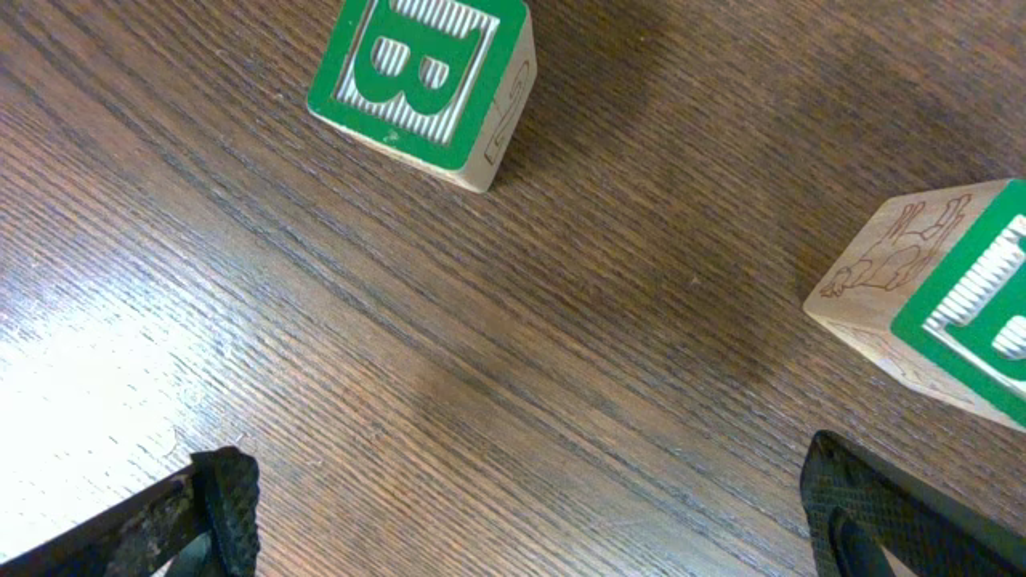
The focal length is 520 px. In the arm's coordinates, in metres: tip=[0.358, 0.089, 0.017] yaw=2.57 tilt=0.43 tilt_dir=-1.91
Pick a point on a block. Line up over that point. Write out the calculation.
Block: at (428, 66)
Going straight down, the gripper lands at: (521, 432)
Offset right in the picture ≈ -0.014 m
Offset up in the picture ≈ 0.071 m
Picture right, in the arm's axes = (cos(yaw), sin(yaw)) = (cos(2.57), sin(2.57)) = (-0.841, 0.541)
Picture up, in the arm's axes = (-sin(yaw), cos(yaw)) = (-0.541, -0.841)
Move = offset right × picture right + offset up × picture up = -0.014 × (-0.841, 0.541) + 0.071 × (-0.541, -0.841) = (-0.027, -0.067) m
New position = tip + move = (0.358, 0.089) + (-0.027, -0.067) = (0.331, 0.022) m
Length of the move = √((-0.027)² + (-0.067)²) = 0.072 m
Lined up already (within 0.02 m)? 0.072 ≥ 0.02, so no
